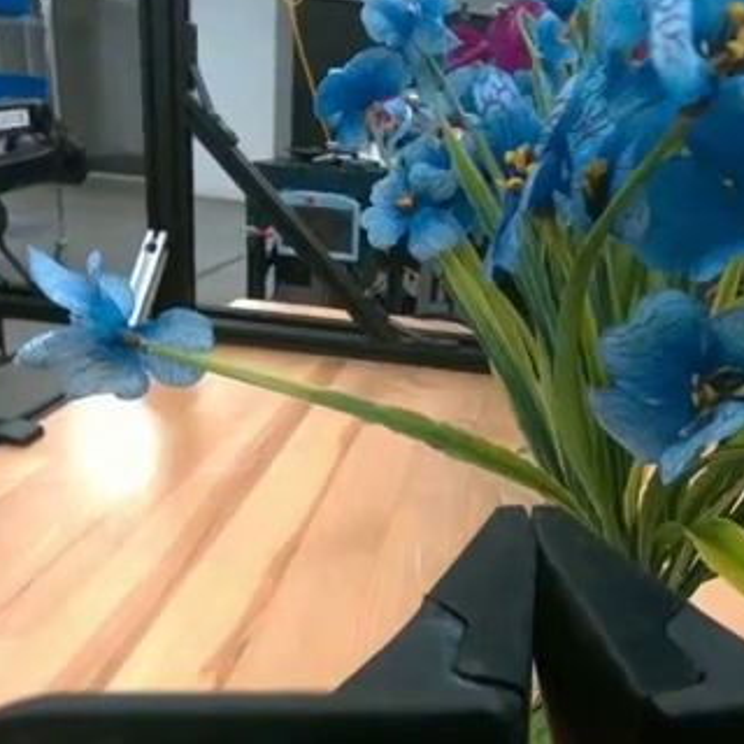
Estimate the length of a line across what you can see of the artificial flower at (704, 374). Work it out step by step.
True size ≈ 2.1 cm
Endpoints: (668, 292), (732, 436)
Size in the image = √((732 − 668)² + (436 − 292)²) = 158 px
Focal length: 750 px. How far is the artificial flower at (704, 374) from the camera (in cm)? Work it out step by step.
Distance from the camera = focal length × true size ÷ size in the image = 750 × 2.1 ÷ 158 = 10.0 cm
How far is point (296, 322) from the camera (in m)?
0.80
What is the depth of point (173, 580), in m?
0.39
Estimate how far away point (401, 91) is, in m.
0.25
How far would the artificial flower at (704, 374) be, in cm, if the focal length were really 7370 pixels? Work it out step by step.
Distance from the camera = focal length × true size ÷ size in the image = 7370 × 2.1 ÷ 158 = 98.0 cm
